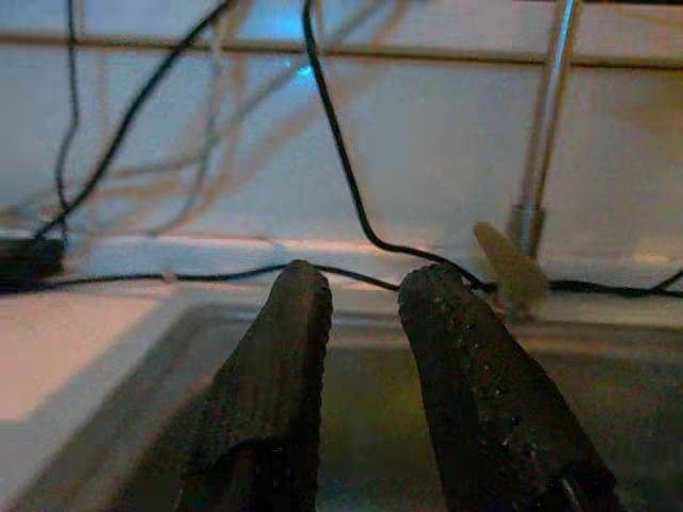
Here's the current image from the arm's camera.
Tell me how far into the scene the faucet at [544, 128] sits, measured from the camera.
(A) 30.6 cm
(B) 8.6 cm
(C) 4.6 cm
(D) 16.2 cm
(A)

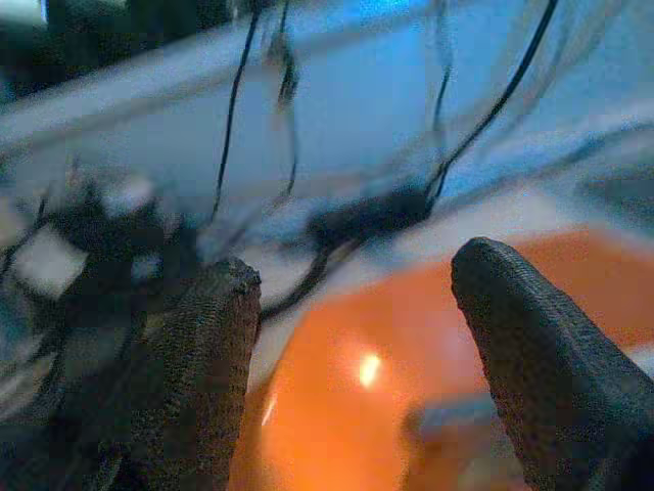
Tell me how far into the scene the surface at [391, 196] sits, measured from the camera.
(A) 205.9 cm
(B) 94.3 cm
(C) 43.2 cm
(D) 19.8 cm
(C)

